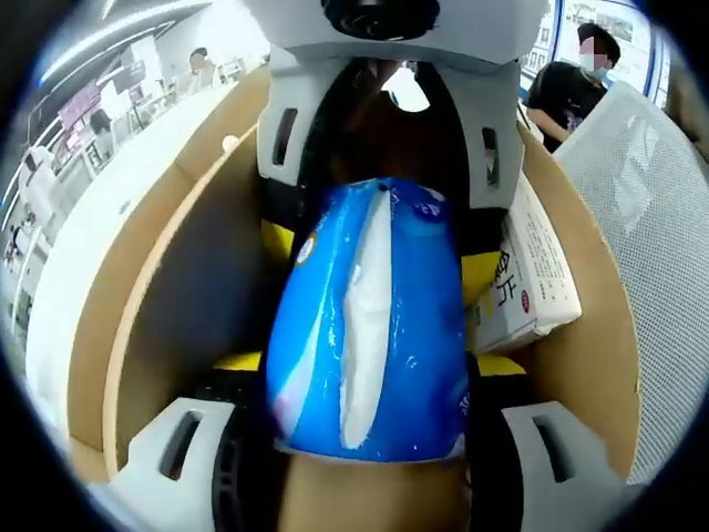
The range from the camera to the open shoe box at (166, 321) is 0.054 m.
The real-world distance between the open shoe box at (166, 321) and the blue tissue pack at (371, 321) is approximately 0.071 m.
In this image, the depth of the blue tissue pack at (371, 321) is roughly 0.078 m.
The camera sees the spot at pixel (289, 87) at a depth of 0.072 m.
The spot at pixel (189, 264) has a depth from the camera of 0.067 m.
The depth gap between the spot at pixel (258, 364) and the farther spot at pixel (219, 142) is 0.077 m.
Along the camera's viewing axis, the spot at pixel (428, 318) is 0.082 m out.
